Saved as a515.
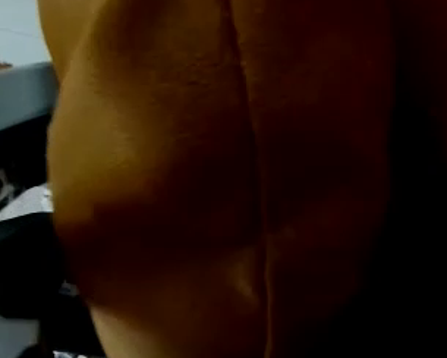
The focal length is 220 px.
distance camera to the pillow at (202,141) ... 74 mm.
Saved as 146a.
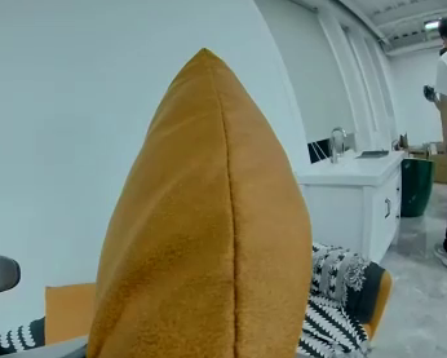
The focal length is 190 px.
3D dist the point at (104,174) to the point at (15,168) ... 353 mm.
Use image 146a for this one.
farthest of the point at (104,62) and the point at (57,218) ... The point at (104,62).
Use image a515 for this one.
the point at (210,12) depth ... 55 mm.
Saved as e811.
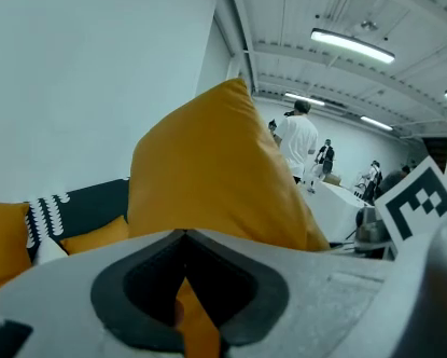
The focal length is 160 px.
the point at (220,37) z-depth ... 1891 mm.
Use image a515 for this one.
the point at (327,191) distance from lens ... 78 mm.
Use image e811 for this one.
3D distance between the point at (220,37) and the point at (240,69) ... 1323 mm.
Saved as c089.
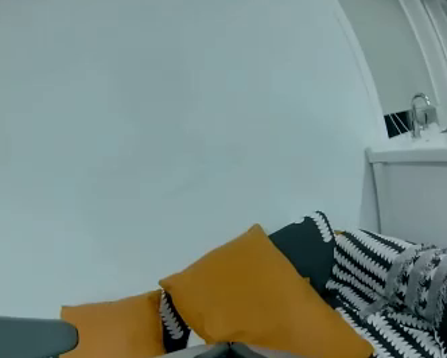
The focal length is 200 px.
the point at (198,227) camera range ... 676 mm.
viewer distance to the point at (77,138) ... 587 mm.
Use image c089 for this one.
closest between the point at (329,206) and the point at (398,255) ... The point at (398,255).
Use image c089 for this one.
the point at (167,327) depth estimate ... 539 mm.
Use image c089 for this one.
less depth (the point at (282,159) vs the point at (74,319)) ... The point at (74,319).
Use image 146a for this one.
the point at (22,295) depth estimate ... 407 mm.
